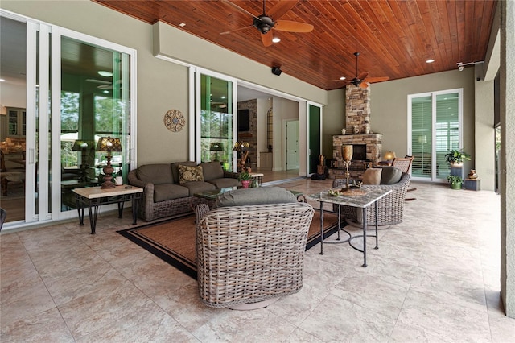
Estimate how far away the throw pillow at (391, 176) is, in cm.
369.5
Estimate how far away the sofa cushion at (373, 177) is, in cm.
372.1
